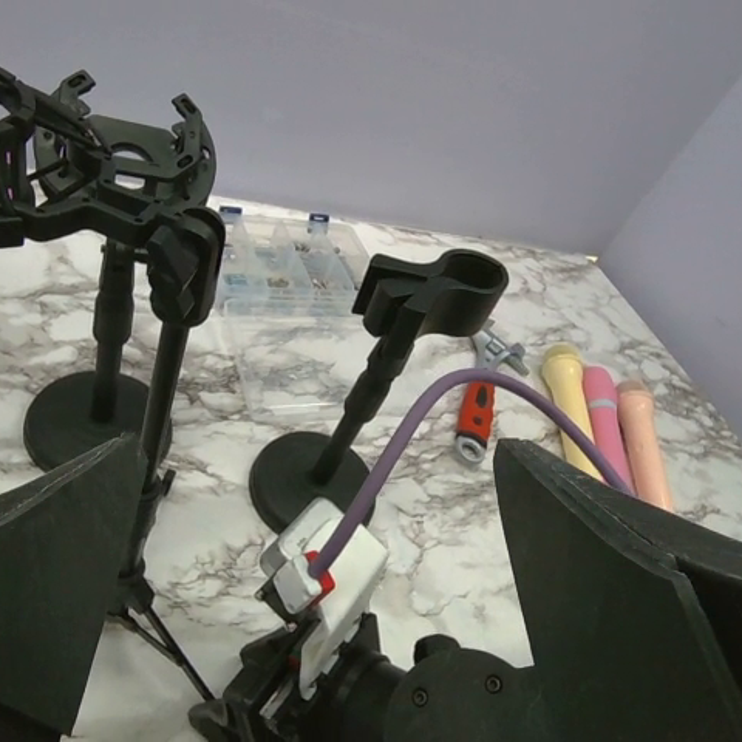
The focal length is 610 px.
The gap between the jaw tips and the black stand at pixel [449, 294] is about 0.234 m.
